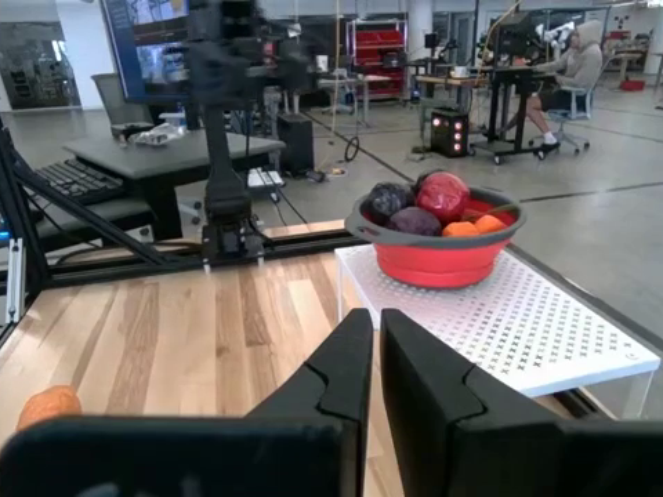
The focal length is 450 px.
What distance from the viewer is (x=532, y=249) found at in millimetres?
2847

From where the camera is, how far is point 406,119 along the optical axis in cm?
630.7

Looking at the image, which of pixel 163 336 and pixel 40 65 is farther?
pixel 40 65

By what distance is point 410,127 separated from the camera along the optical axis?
628.3 centimetres

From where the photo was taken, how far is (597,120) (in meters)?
6.096

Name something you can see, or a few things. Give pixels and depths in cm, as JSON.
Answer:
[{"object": "red bowl", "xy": [442, 258], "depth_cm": 47.1}]

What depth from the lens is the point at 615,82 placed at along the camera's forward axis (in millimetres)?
6016

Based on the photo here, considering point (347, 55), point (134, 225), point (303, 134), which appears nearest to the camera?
point (134, 225)

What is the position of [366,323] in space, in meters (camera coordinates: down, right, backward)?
(0.016, 0.007, -0.095)

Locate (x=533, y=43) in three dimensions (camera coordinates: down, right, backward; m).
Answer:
(-2.037, 2.010, -4.389)

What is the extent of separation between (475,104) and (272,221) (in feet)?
10.774

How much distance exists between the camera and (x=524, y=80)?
14.742 feet

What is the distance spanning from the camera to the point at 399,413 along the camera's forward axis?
85 millimetres

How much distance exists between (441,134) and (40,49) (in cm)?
453.1

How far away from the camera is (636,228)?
305.7 centimetres

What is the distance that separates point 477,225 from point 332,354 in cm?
45.0

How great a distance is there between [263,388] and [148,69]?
3.647 ft

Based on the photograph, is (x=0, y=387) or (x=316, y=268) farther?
(x=316, y=268)
